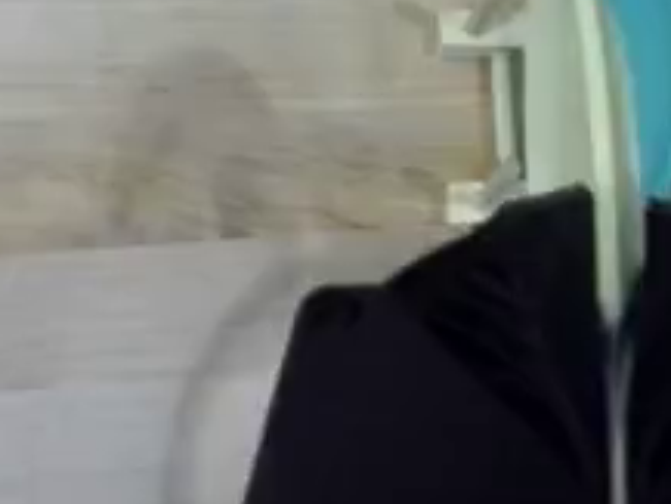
The camera sees the surface at [632, 26] at a depth of 35.9 cm.
A string stretched from the rack seen at [499, 106] to the surface at [88, 119] would measure 14.8 cm.
A straight line from the surface at [214, 85] to the surface at [375, 35] would be 6.2 cm long.
Seen from the camera, the rack seen at [499, 106] lies at a depth of 43.1 cm.
